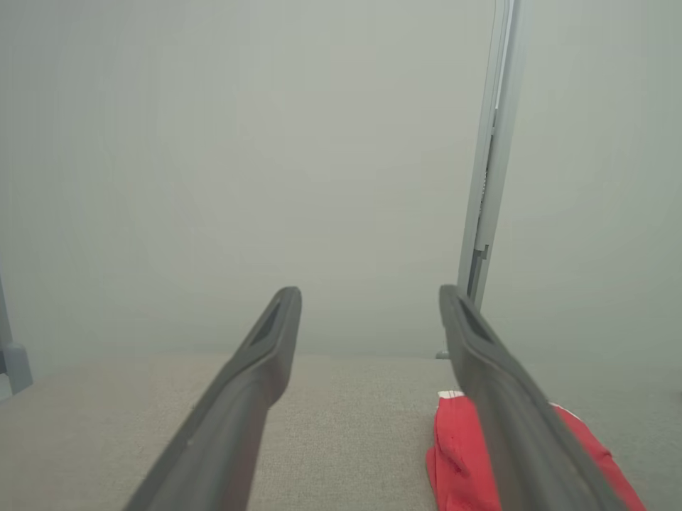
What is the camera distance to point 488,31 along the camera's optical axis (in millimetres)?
667

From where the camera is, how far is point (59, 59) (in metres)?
0.628

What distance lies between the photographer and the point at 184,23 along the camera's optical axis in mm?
639

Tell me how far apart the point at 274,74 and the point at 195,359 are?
1.703 ft

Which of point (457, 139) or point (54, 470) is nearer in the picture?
point (54, 470)

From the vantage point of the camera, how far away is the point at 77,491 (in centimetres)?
27.3

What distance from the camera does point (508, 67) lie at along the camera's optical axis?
0.688 metres

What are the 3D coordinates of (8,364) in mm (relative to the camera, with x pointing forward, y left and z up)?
(762, 702, -231)

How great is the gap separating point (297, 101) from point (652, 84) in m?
0.746

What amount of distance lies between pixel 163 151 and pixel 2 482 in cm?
55.2

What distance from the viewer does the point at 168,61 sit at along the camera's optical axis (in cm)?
64.9

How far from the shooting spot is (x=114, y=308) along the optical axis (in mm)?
739

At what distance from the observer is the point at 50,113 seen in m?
0.645

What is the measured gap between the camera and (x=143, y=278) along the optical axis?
73.0 cm

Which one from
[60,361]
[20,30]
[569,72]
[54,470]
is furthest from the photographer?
[60,361]

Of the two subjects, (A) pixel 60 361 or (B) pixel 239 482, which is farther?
(A) pixel 60 361

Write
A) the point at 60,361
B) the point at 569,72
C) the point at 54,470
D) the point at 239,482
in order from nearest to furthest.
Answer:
1. the point at 239,482
2. the point at 54,470
3. the point at 569,72
4. the point at 60,361

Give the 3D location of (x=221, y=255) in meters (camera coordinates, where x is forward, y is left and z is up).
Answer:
(0.731, 0.242, -0.003)

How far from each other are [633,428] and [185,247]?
76.9cm

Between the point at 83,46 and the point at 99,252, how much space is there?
362 mm

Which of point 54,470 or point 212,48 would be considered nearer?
point 54,470

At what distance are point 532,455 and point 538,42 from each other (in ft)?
2.781

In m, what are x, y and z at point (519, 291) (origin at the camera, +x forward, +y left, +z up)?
(0.786, -0.420, -0.085)
